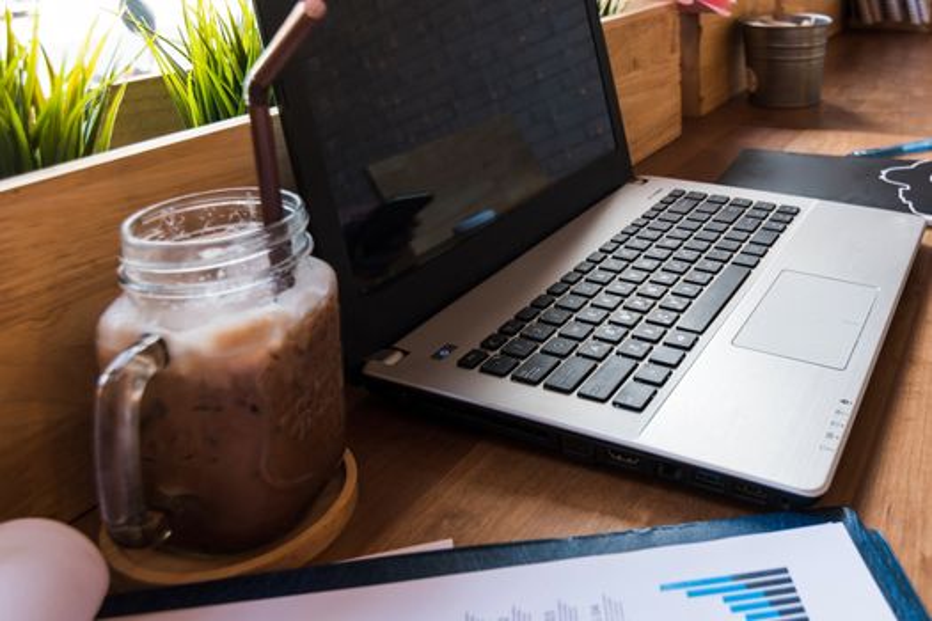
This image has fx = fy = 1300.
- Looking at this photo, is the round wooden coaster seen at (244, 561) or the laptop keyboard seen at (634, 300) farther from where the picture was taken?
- The laptop keyboard
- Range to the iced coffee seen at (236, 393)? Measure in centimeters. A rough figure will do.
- 51cm
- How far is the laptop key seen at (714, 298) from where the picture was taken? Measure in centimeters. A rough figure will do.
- 69cm
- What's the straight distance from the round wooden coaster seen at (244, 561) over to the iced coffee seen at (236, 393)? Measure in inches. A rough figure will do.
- 3in
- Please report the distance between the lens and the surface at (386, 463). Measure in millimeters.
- 620mm
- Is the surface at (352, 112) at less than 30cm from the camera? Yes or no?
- No
